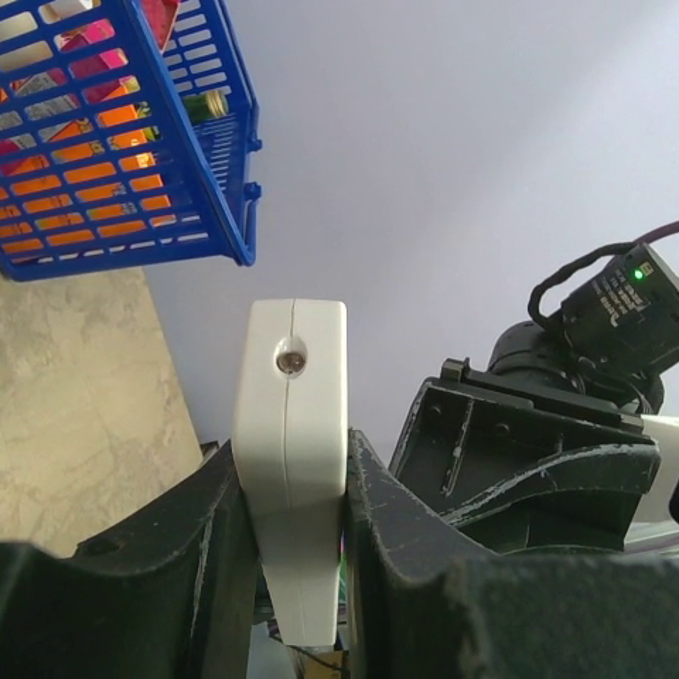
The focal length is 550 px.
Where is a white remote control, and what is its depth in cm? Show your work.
Location: (292, 425)
Opposite edges: (238, 473), (345, 473)
Apparent span = 345 - 238 = 107 px
Actual span ~ 1.9 cm
Depth = focal length * actual span / apparent span = 550 * 1.9 / 107 = 9.8 cm
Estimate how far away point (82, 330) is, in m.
0.558
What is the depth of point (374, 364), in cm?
79.4
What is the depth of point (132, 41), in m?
0.324
